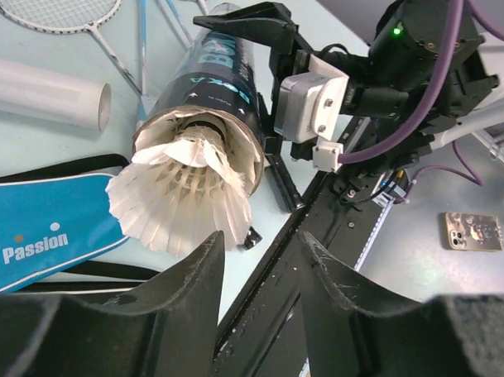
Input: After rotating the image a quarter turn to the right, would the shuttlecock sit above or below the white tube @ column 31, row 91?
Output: Below
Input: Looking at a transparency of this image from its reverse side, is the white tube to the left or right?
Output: Right
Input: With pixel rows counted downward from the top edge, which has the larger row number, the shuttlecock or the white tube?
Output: The shuttlecock
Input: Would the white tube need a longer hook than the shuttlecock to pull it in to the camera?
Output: Yes
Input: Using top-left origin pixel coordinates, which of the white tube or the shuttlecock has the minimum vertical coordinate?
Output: The white tube
